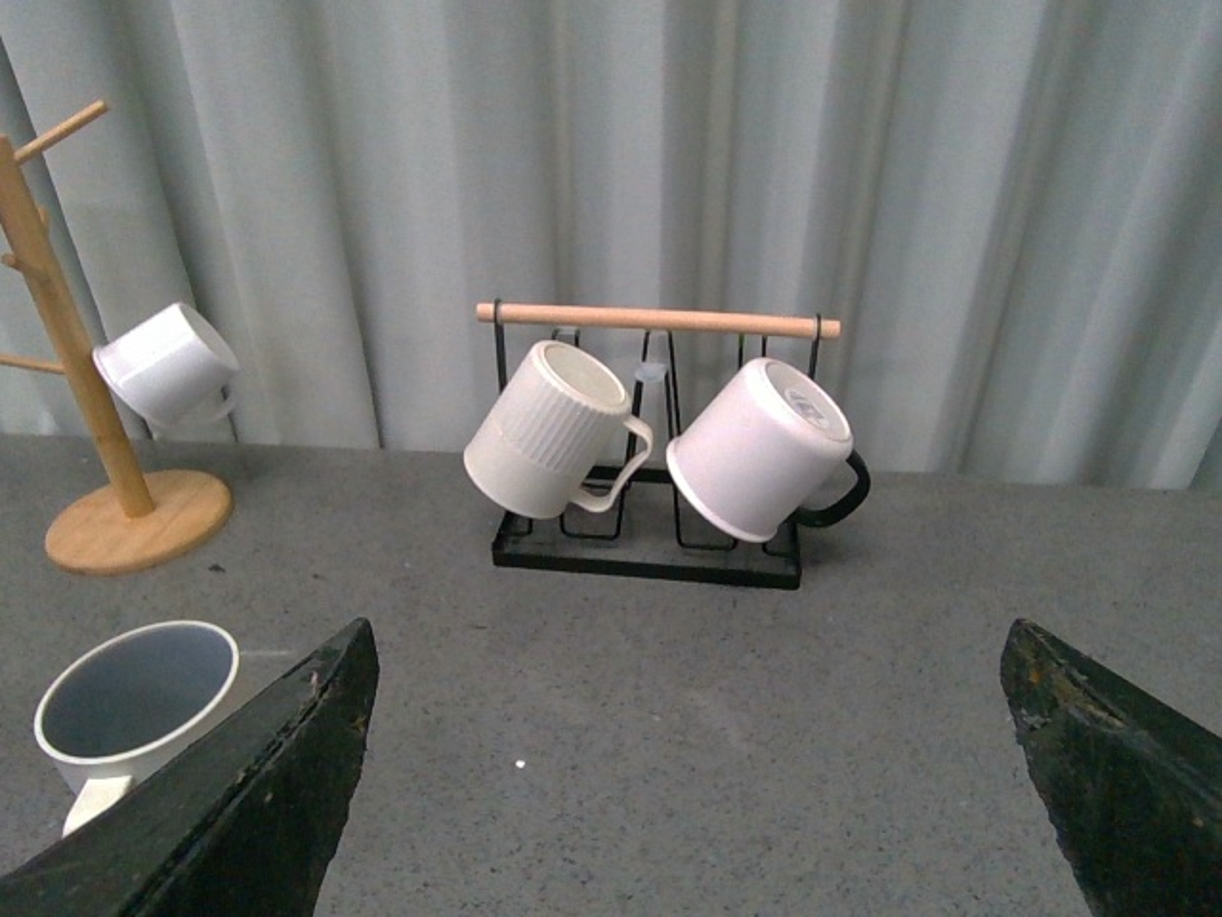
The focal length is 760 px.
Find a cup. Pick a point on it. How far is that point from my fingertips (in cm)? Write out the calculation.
Where the fingertips would meet: at (672, 638), depth ≈ 10.0 cm
Cup: at (531, 453), depth ≈ 48.9 cm
Forward = object depth - fingertip depth = 48.9 - 10.0 = 38.9 cm
Right of the fingertips ≈ -6.0 cm
Down from the fingertips ≈ -3.1 cm
Straight-line distance = sqrt(forward^2 + right^2 + down^2) = sqrt(38.9^2 + (-6.0)^2 + (-3.1)^2) = 39.5 cm
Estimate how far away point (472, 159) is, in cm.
56.8
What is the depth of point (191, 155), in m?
0.596
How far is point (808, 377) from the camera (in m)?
0.506
